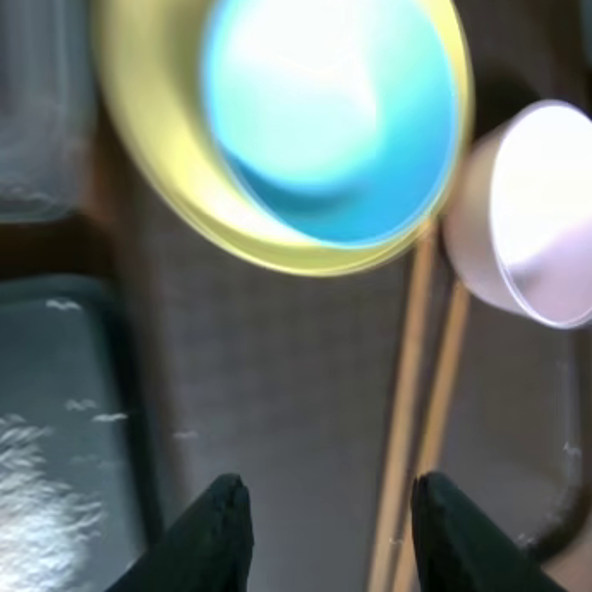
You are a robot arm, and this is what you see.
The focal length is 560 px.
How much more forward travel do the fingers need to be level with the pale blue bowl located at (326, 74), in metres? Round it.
The remaining forward travel before the fingers are even with the pale blue bowl located at (326, 74) is 0.23 m.

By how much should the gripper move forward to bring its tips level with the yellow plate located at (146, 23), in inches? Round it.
Measured along the approach axis, the fingertips are short of the yellow plate located at (146, 23) by 7 in.

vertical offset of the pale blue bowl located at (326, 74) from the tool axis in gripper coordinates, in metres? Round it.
The up/down move of the end effector in its own frame that lines it up with the pale blue bowl located at (326, 74) is 0.05 m up.

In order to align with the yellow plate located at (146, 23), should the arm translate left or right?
To reach the yellow plate located at (146, 23), the hand has to go left.

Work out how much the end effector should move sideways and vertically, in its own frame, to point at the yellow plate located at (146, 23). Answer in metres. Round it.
To center the yellow plate located at (146, 23) on the tool axis, the gripper moves 0.07 m left and 0.08 m up.

